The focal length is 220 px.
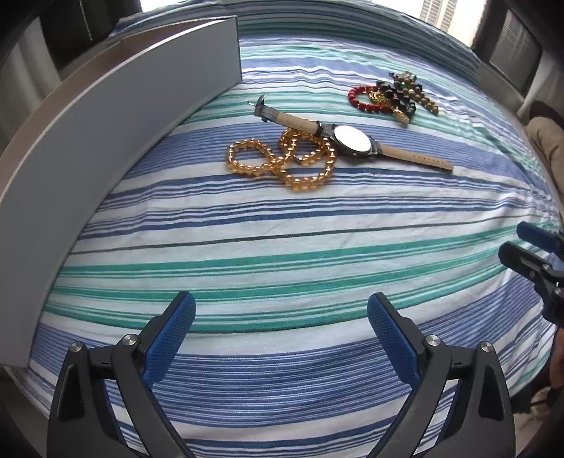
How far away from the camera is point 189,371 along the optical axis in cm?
10.5

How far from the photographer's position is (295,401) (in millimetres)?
100

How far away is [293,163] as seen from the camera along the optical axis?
0.556ft

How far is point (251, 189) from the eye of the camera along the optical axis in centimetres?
16.1

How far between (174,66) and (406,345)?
0.826 ft

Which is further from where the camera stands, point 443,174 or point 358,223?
point 443,174

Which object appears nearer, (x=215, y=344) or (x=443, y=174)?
(x=215, y=344)

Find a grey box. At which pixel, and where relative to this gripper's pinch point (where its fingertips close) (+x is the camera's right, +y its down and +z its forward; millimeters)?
(123, 116), offset (-129, -131, -4)

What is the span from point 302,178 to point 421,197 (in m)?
0.111

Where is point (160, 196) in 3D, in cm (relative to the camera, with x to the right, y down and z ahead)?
(-9.8, -3.0, 15.7)

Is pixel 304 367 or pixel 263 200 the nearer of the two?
pixel 304 367

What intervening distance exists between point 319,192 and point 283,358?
0.118m

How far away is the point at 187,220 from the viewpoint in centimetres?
14.9

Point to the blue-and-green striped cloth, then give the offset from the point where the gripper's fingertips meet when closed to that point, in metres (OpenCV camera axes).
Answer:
(282,246), offset (0.002, -0.026, 0.012)

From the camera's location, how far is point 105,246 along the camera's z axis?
0.137 metres

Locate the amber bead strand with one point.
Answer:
[282, 162]

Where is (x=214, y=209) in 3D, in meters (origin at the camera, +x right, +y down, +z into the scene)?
(-0.048, -0.016, 0.153)

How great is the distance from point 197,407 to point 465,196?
11.88 inches

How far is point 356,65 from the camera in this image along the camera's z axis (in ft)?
0.917

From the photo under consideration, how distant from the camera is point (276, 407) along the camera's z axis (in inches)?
3.86
